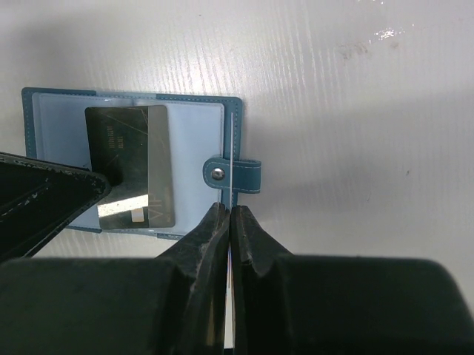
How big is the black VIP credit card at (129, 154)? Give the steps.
Physical size ≈ 8.5 cm
Opposite edges: (126, 107), (134, 227)
Apparent size = √((134 − 126)² + (227 − 107)²) = 120 px
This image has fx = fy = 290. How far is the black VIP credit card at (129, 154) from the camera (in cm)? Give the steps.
Distance from the camera = focal length × physical size / apparent size = 290 × 8.5 / 120 = 20.5 cm
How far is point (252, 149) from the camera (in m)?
0.198
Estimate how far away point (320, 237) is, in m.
0.205
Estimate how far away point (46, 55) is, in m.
0.198
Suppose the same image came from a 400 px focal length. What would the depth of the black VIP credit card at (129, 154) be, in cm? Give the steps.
Distance from the camera = focal length × physical size / apparent size = 400 × 8.5 / 120 = 28.3 cm
